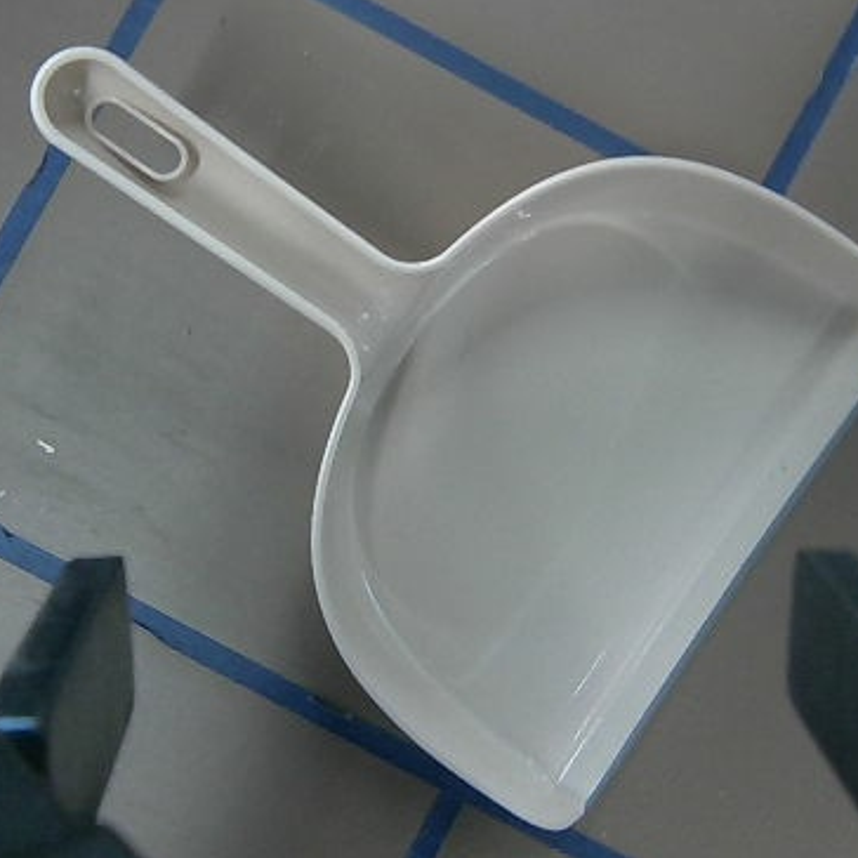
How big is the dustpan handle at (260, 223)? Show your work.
Physical size ≈ 13.0 cm
Opposite edges: (41, 70), (387, 312)
Size in the image = √((387 - 41)² + (312 - 70)²) = 422 px
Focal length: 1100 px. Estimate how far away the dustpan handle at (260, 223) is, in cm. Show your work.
Depth = focal length × physical size / size in the image = 1100 × 13.0 / 422 = 33.9 cm
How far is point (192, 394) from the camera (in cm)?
40.7
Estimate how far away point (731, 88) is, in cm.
41.3
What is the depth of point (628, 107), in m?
0.412
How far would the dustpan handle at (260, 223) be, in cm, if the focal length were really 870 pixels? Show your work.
Depth = focal length × physical size / size in the image = 870 × 13.0 / 422 = 26.8 cm
